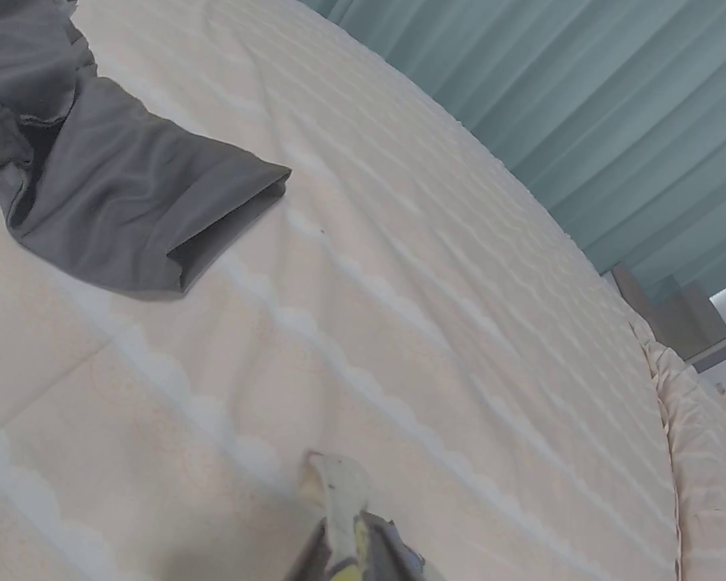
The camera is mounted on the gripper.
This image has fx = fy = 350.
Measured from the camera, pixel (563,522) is 22.9 centimetres away.
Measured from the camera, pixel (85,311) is 13.6 centimetres away.
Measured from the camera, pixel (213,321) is 17.2 centimetres away.
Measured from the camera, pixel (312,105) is 40.8 centimetres away.
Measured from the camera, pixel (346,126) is 42.0 centimetres away.
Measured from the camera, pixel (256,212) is 22.9 centimetres away.
